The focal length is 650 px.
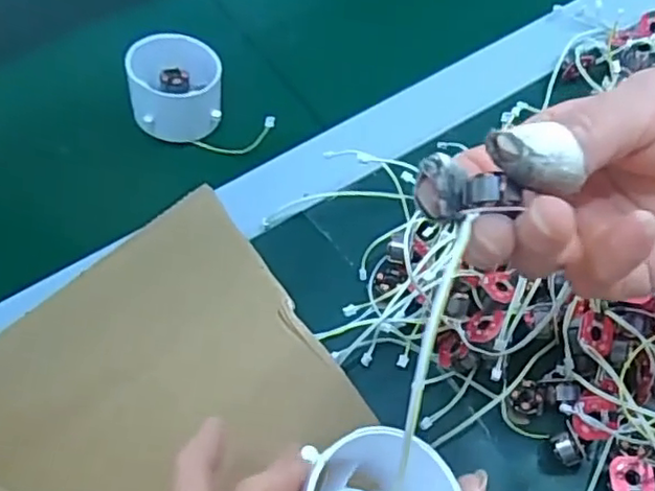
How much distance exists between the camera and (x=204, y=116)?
398 millimetres

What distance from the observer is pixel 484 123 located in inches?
15.83

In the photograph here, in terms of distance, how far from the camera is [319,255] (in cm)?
35.1

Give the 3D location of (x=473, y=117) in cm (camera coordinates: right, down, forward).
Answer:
(8.9, -7.6, 40.1)

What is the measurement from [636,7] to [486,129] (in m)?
0.14

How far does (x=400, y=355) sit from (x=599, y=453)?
4.03 inches

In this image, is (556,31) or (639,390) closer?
(639,390)

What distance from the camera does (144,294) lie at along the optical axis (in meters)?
0.28

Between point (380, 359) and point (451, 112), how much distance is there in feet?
0.58

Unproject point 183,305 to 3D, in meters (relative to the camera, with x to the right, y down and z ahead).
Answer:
(-0.059, 0.026, 0.276)

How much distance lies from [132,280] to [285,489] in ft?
0.49

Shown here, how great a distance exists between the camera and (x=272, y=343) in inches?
10.19

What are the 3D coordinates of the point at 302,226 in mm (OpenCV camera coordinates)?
(-13, -10, 360)

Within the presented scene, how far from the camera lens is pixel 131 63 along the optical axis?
38.7 centimetres

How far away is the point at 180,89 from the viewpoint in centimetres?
38.9

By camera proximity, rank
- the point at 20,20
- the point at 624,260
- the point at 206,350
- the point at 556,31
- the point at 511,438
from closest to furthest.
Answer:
the point at 624,260
the point at 206,350
the point at 511,438
the point at 556,31
the point at 20,20

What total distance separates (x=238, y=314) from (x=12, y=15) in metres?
0.34

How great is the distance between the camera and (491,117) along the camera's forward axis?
0.40 meters

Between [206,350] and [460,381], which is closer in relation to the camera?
[206,350]

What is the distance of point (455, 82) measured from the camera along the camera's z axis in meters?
0.42

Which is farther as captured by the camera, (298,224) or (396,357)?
(298,224)

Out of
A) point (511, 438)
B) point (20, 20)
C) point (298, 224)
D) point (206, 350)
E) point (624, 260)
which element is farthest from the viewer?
point (20, 20)
